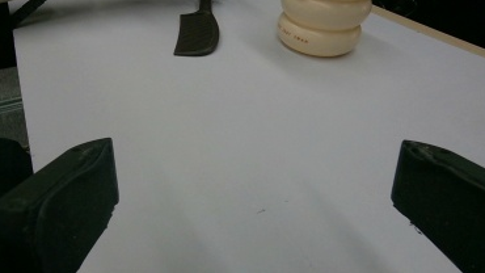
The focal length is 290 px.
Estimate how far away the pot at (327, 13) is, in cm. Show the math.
Actual span ≈ 9.7 cm
Edges: (279, 15), (367, 15)
Apparent span = 367 - 279 = 88 px
Depth = focal length × actual span / apparent span = 290 × 9.7 / 88 = 32.0 cm
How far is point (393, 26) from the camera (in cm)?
42.8
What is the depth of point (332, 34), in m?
0.317
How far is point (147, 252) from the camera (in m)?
0.159
